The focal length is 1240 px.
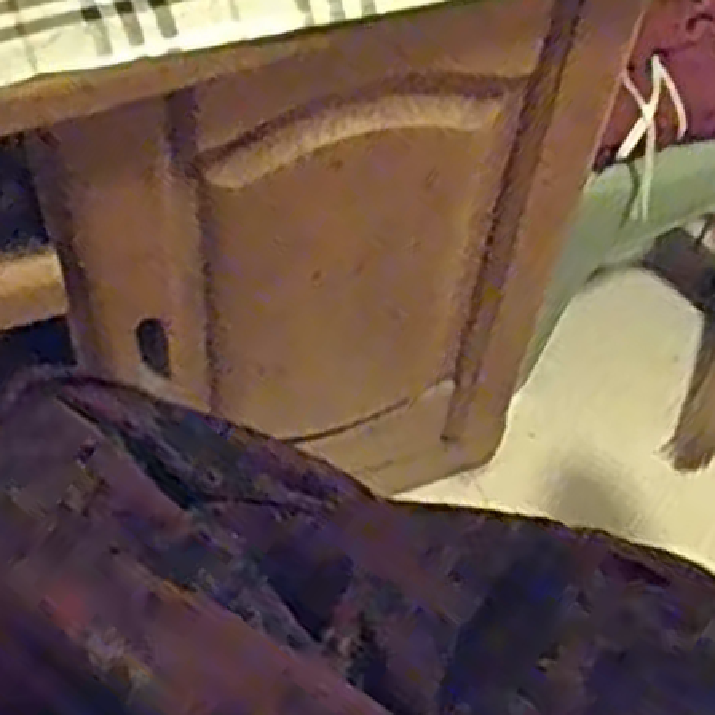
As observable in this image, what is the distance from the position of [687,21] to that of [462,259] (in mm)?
360

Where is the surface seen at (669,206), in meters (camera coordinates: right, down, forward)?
(0.290, -0.141, 1.163)

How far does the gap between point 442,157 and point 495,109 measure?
47 millimetres

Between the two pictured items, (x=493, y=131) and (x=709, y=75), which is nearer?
(x=493, y=131)

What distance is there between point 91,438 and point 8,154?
0.433 metres

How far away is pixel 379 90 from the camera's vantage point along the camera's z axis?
0.706 meters

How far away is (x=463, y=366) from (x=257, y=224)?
12.51 inches

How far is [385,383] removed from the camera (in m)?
1.002

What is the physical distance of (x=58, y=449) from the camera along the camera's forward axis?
347mm

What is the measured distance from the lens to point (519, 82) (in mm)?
750

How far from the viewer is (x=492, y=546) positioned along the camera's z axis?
356mm

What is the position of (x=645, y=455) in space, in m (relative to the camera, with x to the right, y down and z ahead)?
(0.292, 0.100, 1.273)

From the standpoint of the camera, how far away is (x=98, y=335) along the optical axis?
81.1cm

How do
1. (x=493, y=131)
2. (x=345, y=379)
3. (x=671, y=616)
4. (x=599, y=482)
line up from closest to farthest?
1. (x=671, y=616)
2. (x=493, y=131)
3. (x=345, y=379)
4. (x=599, y=482)

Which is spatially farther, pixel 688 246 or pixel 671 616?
pixel 688 246

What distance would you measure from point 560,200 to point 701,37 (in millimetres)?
316

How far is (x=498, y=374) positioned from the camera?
108.0cm

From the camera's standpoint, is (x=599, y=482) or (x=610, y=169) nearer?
(x=610, y=169)

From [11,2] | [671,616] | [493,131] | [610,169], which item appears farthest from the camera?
[610,169]

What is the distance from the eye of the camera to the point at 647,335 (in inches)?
52.58

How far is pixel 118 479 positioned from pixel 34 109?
0.933ft

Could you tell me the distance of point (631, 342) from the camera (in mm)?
1331

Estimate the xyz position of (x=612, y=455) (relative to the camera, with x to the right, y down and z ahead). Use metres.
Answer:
(0.256, 0.099, 1.260)
